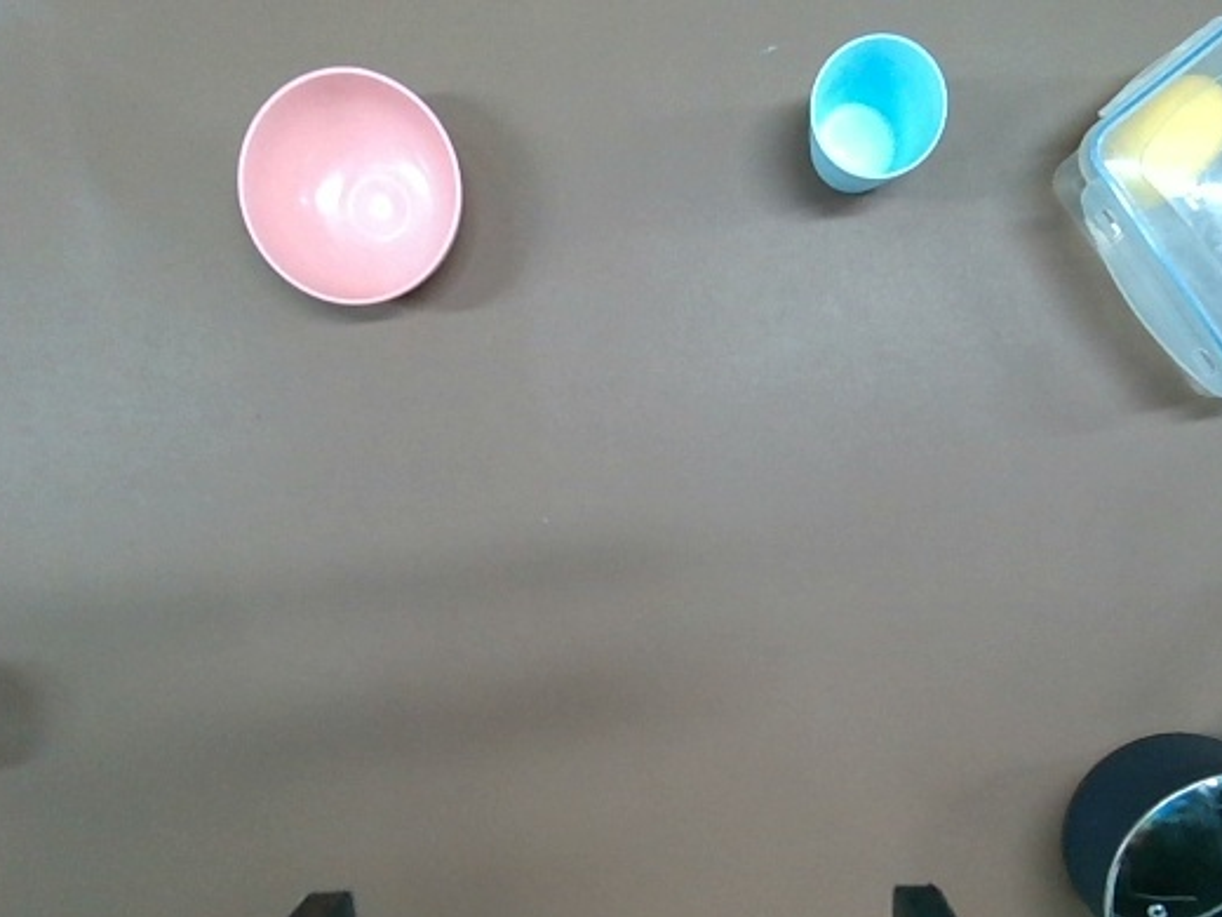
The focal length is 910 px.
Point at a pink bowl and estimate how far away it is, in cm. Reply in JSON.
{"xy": [351, 198], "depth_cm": 57.7}
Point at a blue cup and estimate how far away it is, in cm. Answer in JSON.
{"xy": [880, 99], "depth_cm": 55.6}
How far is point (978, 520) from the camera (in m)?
0.622
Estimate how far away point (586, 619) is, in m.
0.637
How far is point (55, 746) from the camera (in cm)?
65.9
